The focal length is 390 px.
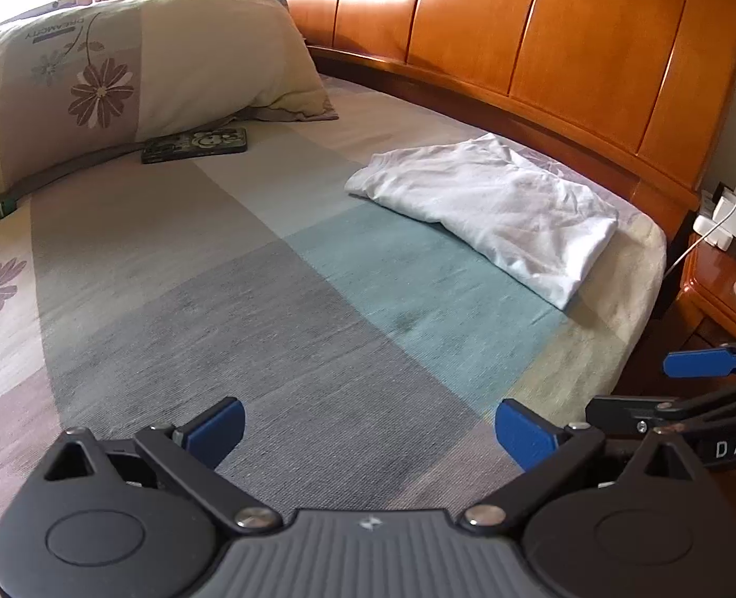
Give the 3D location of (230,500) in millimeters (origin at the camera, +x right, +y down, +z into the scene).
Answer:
(-27, 39, 66)

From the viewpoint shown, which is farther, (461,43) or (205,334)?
(461,43)

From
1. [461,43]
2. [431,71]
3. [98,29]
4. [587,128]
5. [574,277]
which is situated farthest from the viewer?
[431,71]

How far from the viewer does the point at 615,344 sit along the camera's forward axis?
1.022 feet

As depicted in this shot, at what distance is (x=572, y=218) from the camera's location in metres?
0.422

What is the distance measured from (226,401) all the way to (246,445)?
0.104m

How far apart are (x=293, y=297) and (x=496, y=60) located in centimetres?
62.1

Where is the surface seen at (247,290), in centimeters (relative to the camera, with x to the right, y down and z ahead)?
(-10.0, -0.7, 31.4)

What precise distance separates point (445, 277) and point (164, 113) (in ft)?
1.603

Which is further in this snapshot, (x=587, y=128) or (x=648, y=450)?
(x=587, y=128)

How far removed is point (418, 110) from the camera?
0.720 metres

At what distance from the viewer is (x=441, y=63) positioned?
27.62 inches

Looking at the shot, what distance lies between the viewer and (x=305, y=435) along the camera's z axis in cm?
23.0

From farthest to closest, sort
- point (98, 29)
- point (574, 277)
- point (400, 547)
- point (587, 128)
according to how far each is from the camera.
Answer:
point (587, 128) → point (98, 29) → point (574, 277) → point (400, 547)

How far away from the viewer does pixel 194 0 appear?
0.484 m

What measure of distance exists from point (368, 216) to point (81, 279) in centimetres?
30.3

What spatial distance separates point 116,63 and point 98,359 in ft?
1.529

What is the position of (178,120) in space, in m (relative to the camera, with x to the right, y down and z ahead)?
(-0.297, -0.281, 0.519)

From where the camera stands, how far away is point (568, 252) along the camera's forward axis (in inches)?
14.78

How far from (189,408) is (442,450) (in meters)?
0.166

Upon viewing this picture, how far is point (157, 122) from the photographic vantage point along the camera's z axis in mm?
499

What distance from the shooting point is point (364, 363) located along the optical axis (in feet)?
0.901

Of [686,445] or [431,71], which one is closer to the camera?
[686,445]
